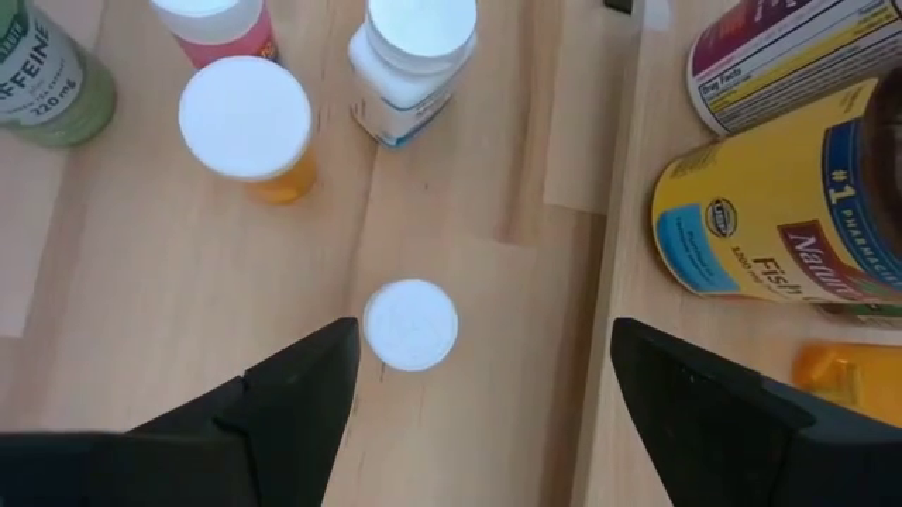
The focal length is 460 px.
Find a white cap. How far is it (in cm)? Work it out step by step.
Pixel: (245, 104)
Endpoints: (179, 119), (310, 119)
Span in pixels = 310 − 179 = 131 px
Real span ≈ 4.4 cm
Distance = focal length × real span / span in pixels = 460 × 4.4 / 131 = 15.5 cm
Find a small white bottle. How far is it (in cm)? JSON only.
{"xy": [412, 47], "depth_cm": 16.0}
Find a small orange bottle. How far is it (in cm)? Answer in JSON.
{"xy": [847, 372], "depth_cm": 20.5}
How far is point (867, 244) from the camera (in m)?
0.124
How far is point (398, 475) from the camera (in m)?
0.226
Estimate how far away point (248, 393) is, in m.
0.067
